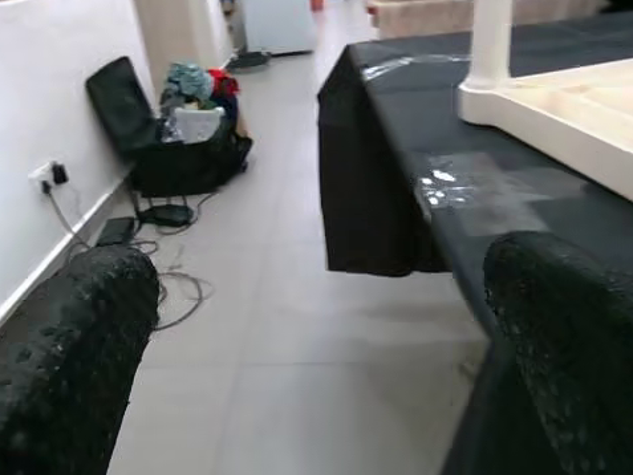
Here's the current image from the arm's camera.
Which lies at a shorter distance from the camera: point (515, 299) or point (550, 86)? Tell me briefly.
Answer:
In the depth comparison of point (515, 299) and point (550, 86), the closer one is point (515, 299).
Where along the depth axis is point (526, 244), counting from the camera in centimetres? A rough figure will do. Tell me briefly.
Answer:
From the lens, point (526, 244) is about 10 centimeters away.
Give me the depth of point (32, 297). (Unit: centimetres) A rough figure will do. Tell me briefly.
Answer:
Seen from the camera, point (32, 297) lies at a depth of 8 centimeters.
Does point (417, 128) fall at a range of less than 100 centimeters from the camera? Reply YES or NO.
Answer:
YES
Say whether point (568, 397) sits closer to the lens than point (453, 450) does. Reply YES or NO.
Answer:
YES
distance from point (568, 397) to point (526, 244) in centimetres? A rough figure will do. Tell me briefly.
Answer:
A string stretched from point (568, 397) to point (526, 244) would measure 3 centimeters.
